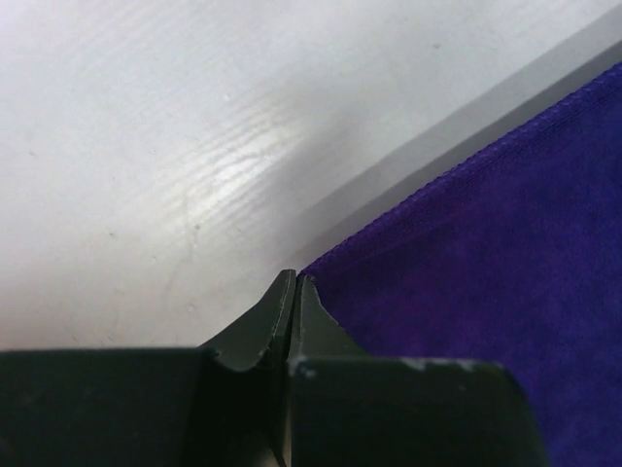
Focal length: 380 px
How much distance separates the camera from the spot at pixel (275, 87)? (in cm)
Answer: 15.7 cm
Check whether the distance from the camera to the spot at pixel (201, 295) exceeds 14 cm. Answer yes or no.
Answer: yes
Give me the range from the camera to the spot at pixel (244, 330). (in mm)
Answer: 89 mm
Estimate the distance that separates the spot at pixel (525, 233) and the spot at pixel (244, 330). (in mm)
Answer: 143 mm
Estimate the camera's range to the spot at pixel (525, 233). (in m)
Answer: 0.173 m
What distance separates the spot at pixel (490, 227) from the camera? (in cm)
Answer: 17.3 cm
